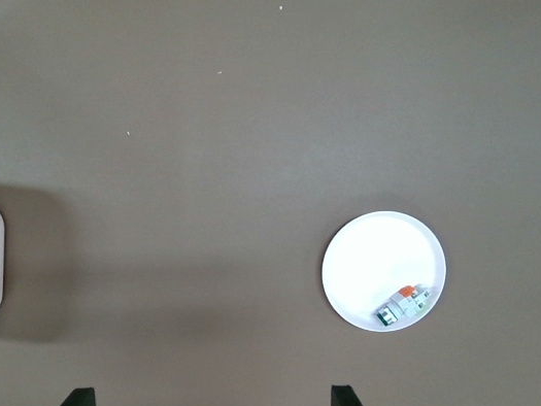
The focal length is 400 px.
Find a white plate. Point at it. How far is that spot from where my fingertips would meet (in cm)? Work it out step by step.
Where the fingertips would meet: at (214, 394), depth ≈ 16.4 cm
White plate: at (385, 251), depth ≈ 60.8 cm
Forward = object depth - fingertip depth = 60.8 - 16.4 = 44.4 cm
Right of the fingertips ≈ 23.3 cm
Down from the fingertips ≈ -5.5 cm
Total distance = √(forward² + right² + down²) = √(44.4² + 23.3² + (-5.5)²) = 50.4 cm
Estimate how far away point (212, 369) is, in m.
0.651
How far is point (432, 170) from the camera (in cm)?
59.7
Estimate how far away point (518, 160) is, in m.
0.587
